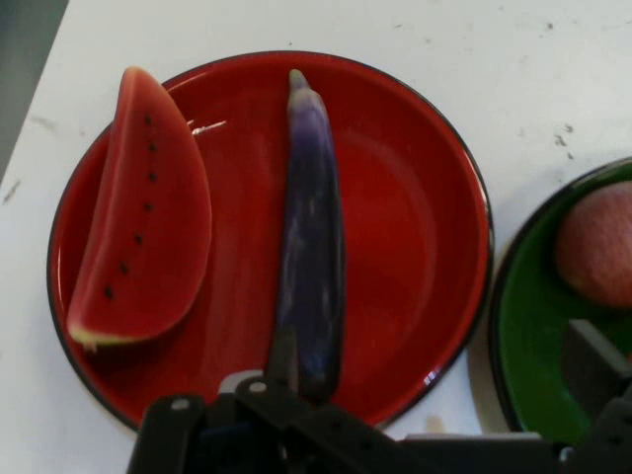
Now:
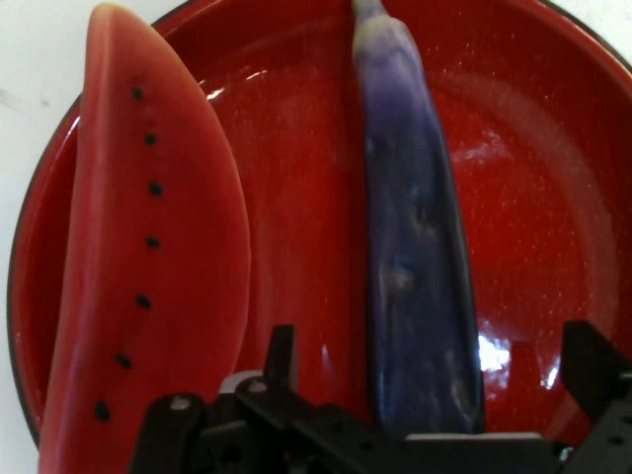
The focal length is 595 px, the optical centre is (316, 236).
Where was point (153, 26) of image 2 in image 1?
[162, 84]
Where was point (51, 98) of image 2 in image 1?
[87, 130]
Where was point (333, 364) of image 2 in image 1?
[256, 306]
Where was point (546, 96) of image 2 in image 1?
[405, 147]
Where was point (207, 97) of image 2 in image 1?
[192, 132]
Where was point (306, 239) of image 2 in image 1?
[247, 227]
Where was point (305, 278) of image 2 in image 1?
[244, 252]
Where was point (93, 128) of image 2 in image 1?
[120, 137]
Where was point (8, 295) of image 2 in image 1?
[49, 243]
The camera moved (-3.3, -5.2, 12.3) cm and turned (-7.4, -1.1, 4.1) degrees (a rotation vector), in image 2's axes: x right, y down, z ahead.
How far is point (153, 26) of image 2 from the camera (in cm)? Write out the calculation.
Match in image 1: (162, 84)
Lens distortion: small
Without the rotation = (162, 84) rotated by (7.4, 1.1, -4.1) degrees = (154, 12)
Shift in y = 12 - 26 = -14 px
Pixels from centre = 12 - 236 = -224 px
Depth = (focal length × move down - pixels from centre × move ahead) / shift = (595 × (-5.2) - (-224) × 12.3) / (-14) = (-3094 - (-2755.2)) / (-14) = -338.8 / (-14) = 24.2 cm
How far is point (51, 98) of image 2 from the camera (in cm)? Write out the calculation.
Match in image 1: (87, 130)
Lens distortion: small
Without the rotation = (87, 130) rotated by (7.4, 1.1, -4.1) degrees = (83, 66)
Shift in x = 83 - 51 = 32 px
Pixels from centre = 83 - 316 = -233 px
Depth = (focal length × move right - pixels from centre × move ahead) / shift = (595 × (-3.3) - (-233) × 12.3) / 32 = (-1963.5 - (-2865.9)) / 32 = 902.4 / 32 = 28.2 cm
